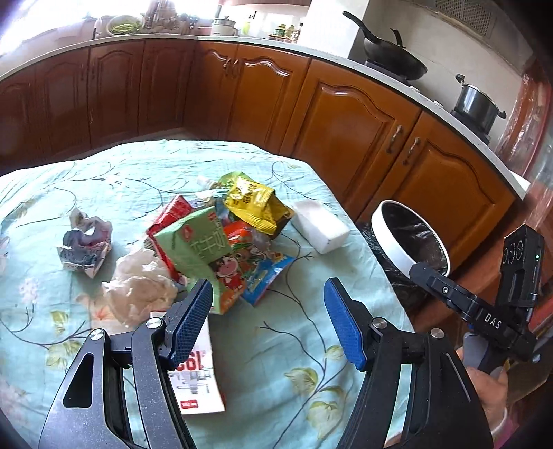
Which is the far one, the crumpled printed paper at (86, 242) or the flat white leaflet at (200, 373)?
The crumpled printed paper
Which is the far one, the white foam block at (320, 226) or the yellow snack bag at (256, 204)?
The white foam block
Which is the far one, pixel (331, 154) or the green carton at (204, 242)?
Pixel (331, 154)
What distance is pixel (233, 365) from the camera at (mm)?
155 mm
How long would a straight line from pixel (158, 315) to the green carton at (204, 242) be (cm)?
7.0 cm
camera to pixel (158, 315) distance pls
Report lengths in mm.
141 mm
